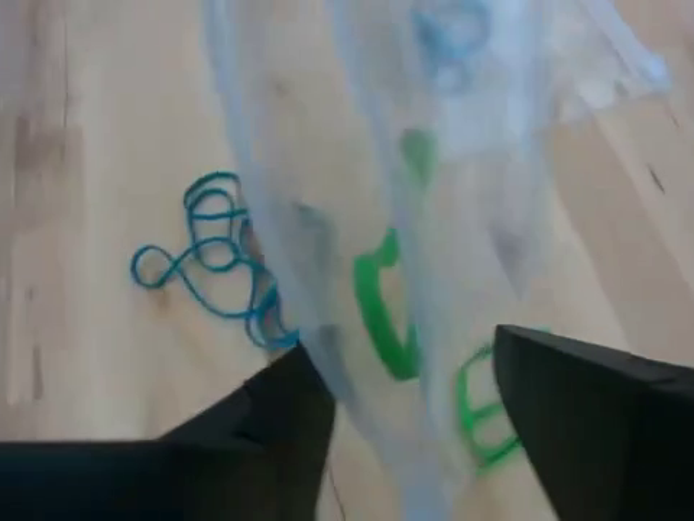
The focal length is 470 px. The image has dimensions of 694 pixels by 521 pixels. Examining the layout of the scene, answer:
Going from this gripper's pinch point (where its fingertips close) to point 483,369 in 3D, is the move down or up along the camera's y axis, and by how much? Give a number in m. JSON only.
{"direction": "down", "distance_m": 0.034}

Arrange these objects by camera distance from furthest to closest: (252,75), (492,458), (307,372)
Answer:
(252,75) > (492,458) > (307,372)

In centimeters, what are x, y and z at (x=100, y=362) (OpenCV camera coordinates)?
(-12.6, 5.2, 24.5)

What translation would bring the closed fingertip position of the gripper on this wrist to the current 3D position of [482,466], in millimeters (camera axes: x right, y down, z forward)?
(45, 74, 99)

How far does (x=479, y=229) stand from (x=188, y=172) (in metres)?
0.172

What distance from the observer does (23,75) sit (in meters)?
0.327

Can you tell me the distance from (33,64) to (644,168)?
1.304ft

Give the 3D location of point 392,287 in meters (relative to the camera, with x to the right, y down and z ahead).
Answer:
(0.024, 0.014, 0.243)

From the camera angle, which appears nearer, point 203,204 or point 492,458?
point 492,458

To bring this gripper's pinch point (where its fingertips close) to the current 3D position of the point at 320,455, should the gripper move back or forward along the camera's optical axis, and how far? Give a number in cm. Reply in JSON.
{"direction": "back", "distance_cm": 2.4}

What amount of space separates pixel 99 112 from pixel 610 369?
0.329 m

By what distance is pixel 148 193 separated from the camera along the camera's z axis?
281mm

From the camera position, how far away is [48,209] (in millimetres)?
284

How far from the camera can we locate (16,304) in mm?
263

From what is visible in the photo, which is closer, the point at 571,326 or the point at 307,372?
the point at 307,372

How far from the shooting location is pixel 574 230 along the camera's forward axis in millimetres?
244

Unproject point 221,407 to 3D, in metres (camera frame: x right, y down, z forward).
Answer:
(-0.017, 0.021, 0.066)

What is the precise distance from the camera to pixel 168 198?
27.8cm

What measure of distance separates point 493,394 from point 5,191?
1.001ft

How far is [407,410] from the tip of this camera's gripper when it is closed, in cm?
12.4

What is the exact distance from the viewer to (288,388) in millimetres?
72

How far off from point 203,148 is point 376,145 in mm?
106

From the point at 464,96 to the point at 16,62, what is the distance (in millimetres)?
305

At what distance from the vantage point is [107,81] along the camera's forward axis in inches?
12.47

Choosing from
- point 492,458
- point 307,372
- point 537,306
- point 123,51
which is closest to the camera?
point 307,372

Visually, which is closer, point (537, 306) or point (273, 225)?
point (537, 306)

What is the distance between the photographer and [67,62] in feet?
1.074
